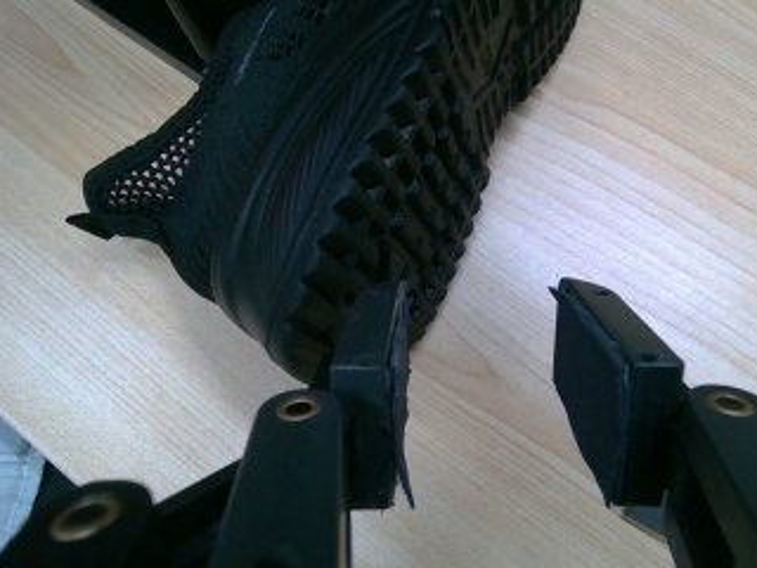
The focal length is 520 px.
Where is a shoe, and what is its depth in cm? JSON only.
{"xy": [337, 124], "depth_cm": 12.9}
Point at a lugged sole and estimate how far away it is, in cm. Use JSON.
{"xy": [360, 204], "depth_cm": 12.4}
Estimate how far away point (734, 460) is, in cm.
5.7
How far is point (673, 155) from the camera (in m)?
0.223
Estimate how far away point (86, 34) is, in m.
0.238
